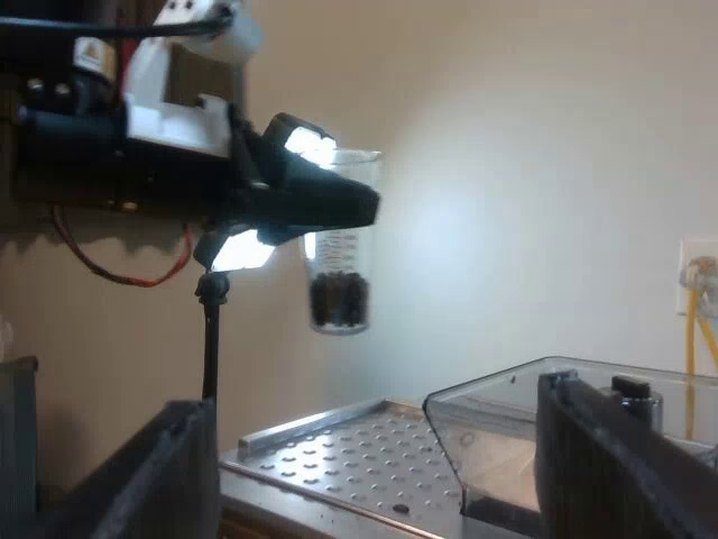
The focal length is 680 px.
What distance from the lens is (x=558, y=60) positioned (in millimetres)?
1268

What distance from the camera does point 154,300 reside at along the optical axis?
1.843 m

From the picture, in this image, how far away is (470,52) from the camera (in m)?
1.373

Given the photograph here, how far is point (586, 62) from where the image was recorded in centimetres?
123.7

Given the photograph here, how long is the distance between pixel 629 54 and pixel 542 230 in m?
0.334

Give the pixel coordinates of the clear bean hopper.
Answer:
(505, 432)

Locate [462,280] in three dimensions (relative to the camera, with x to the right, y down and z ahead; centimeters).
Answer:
(18.8, -0.3, 136.8)

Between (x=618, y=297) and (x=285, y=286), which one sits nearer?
(x=618, y=297)

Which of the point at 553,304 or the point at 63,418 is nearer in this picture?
the point at 553,304

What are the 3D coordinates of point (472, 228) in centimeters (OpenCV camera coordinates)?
(20.6, -10.6, 135.9)

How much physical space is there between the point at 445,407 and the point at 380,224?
1192 mm

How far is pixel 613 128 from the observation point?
3.959 feet

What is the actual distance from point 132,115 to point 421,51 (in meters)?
1.185

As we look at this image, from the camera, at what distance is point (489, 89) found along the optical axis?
134.5cm

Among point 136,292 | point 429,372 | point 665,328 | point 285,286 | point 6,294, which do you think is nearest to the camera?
point 665,328

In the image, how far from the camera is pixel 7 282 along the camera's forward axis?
7.628 ft

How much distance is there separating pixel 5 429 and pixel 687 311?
1.159 meters

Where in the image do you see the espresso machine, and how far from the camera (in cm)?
[337,460], 39.9 cm

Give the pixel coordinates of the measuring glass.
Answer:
(340, 270)

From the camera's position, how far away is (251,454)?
41.1 centimetres
